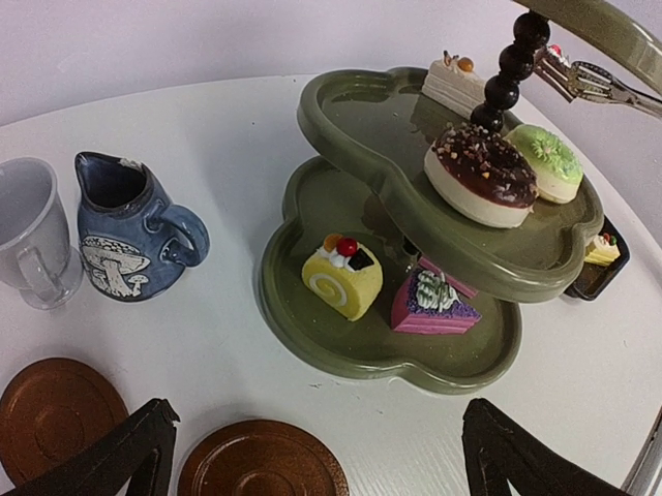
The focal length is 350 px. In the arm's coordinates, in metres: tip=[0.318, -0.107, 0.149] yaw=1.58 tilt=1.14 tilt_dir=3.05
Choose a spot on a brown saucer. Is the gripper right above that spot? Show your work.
Brown saucer: at (253, 457)
Going straight down, the gripper lands at: (274, 456)
Error right in the image ≈ -0.014 m
Error up in the image ≈ -0.002 m
Image right, in the arm's axes = (cos(yaw), sin(yaw)) = (cos(1.58), sin(1.58)) = (-0.009, 1.000)
Image up, in the arm's axes = (-sin(yaw), cos(yaw)) = (-1.000, -0.009)
Move = error right × image right + error up × image up = -0.014 × (-0.009, 1.000) + (-0.002) × (-1.000, -0.009) = (0.002, -0.014) m
Target = tip + move = (0.318, -0.107) + (0.002, -0.014) = (0.320, -0.121) m
Distance to move = √(0.002² + (-0.014)²) = 0.014 m
Lined up (within 0.02 m)? 0.014 < 0.02, so yes
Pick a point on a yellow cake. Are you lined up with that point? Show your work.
Yellow cake: at (341, 273)
Going straight down, the gripper lands at: (274, 456)
Error right in the image ≈ 0.035 m
Error up in the image ≈ 0.123 m
Image right, in the arm's axes = (cos(yaw), sin(yaw)) = (cos(1.58), sin(1.58)) = (-0.009, 1.000)
Image up, in the arm's axes = (-sin(yaw), cos(yaw)) = (-1.000, -0.009)
Move = error right × image right + error up × image up = 0.035 × (-0.009, 1.000) + 0.123 × (-1.000, -0.009) = (-0.123, 0.034) m
Target = tip + move = (0.318, -0.107) + (-0.123, 0.034) = (0.195, -0.073) m
Distance to move = √((-0.123)² + 0.034²) = 0.128 m
Lined up (within 0.02 m)? 0.128 ≥ 0.02, so no
